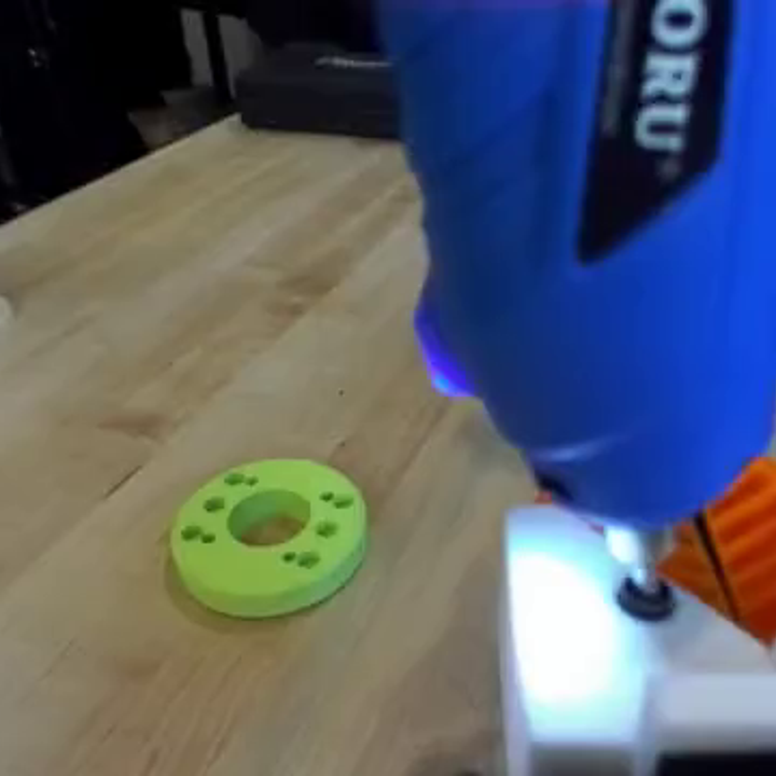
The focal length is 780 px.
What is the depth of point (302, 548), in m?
0.350
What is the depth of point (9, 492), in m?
0.407
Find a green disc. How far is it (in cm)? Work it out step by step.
Location: (270, 531)
Edges: (171, 538), (365, 538)
Size in the image = 365 − 171 = 194 px
Physical size ≈ 8.7 cm
Distance = focal length × physical size ÷ size in the image = 780 × 8.7 ÷ 194 = 35.0 cm
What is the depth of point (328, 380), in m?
0.492
